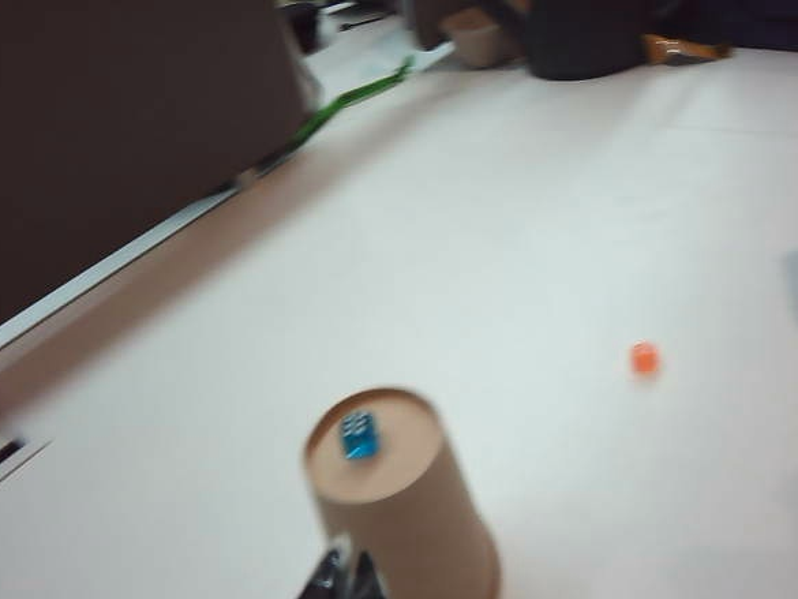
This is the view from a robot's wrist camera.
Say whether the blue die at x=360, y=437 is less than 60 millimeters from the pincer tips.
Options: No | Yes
No
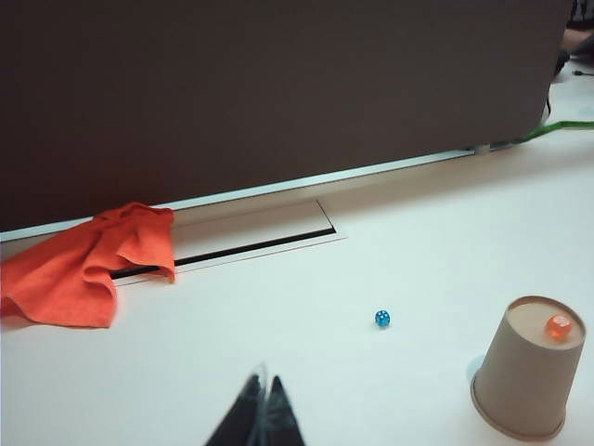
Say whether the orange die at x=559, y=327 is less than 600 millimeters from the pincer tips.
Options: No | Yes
Yes
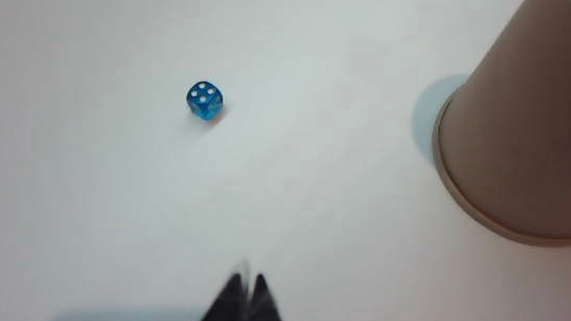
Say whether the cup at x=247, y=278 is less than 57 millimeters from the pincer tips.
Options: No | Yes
No
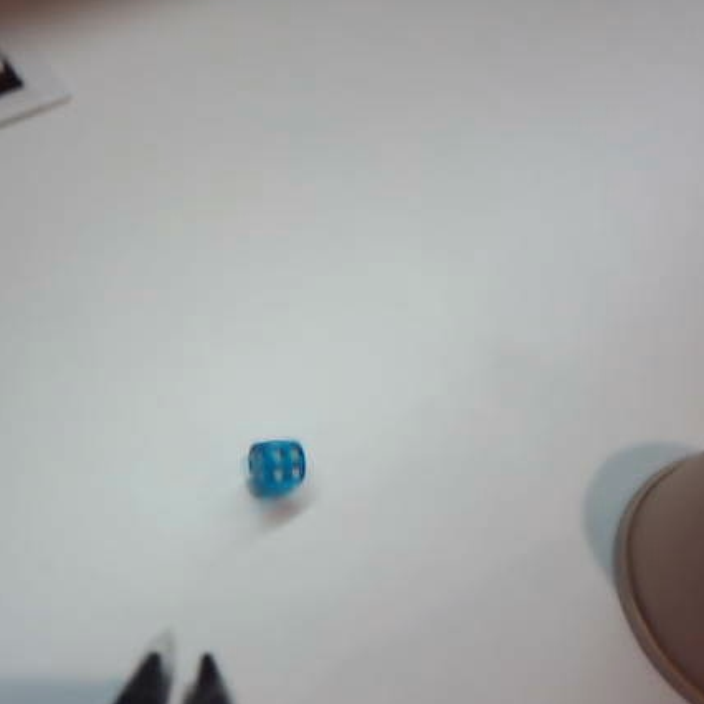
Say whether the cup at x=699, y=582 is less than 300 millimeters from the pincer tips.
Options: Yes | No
Yes
